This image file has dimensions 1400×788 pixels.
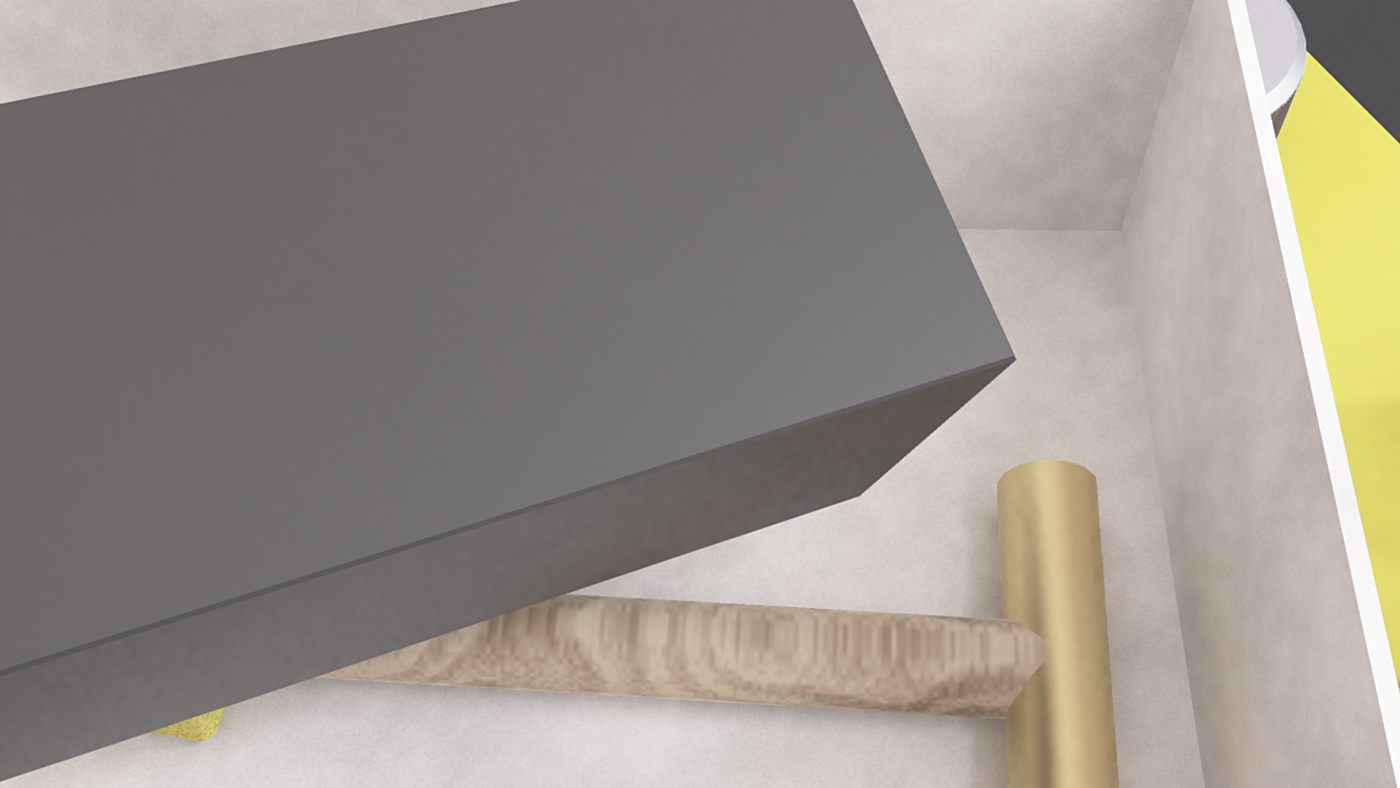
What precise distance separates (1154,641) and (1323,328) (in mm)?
124

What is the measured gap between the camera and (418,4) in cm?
46.1

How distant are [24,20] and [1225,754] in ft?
1.204

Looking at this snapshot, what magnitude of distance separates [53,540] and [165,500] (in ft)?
0.061

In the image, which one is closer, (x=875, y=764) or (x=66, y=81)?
(x=875, y=764)

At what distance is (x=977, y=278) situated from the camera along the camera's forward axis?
13.49 inches

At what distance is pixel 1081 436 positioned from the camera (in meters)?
0.492

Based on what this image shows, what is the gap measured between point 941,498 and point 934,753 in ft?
0.248

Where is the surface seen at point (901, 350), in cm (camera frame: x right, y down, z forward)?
(3.9, -0.8, 33.3)

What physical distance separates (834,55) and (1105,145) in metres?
0.174

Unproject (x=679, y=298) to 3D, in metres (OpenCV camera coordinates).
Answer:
(-0.004, -0.018, 0.324)

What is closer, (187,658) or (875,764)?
(187,658)

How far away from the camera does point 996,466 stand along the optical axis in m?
0.486

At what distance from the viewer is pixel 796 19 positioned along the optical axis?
35.3 centimetres

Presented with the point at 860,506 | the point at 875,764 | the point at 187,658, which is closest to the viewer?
the point at 187,658

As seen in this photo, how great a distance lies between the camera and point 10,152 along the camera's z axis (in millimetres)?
301

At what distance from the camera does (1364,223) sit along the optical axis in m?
0.539

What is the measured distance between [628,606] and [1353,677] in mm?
177

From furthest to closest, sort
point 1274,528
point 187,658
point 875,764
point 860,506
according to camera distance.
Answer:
point 860,506
point 875,764
point 1274,528
point 187,658

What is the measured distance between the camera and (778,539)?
47.3cm

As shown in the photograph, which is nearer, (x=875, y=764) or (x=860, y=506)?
(x=875, y=764)

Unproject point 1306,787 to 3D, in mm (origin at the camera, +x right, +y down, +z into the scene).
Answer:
(126, 82, 359)

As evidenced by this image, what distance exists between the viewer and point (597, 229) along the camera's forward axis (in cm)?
32.5
